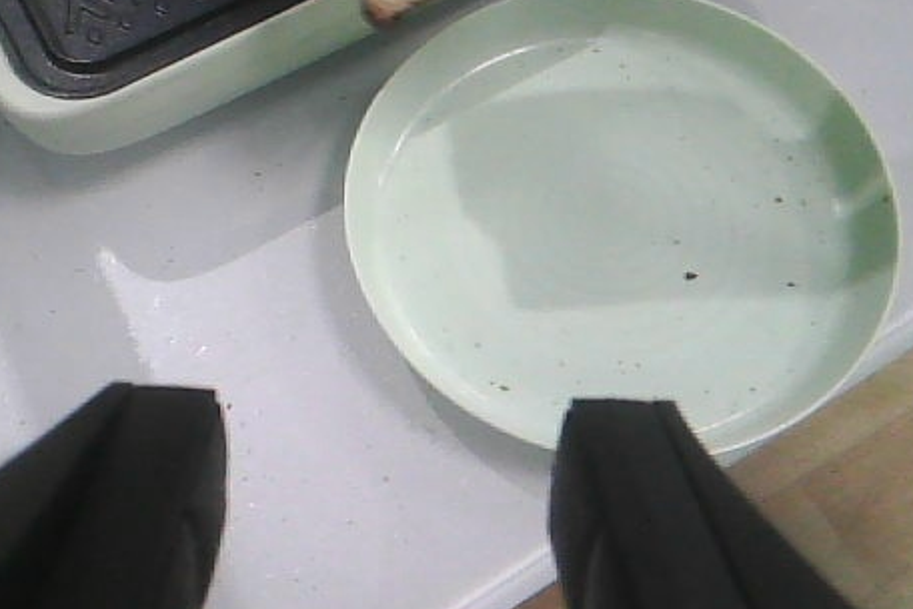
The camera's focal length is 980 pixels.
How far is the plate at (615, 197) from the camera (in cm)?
32.7
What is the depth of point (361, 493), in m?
0.313
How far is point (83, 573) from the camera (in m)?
0.083
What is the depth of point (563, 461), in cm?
11.1
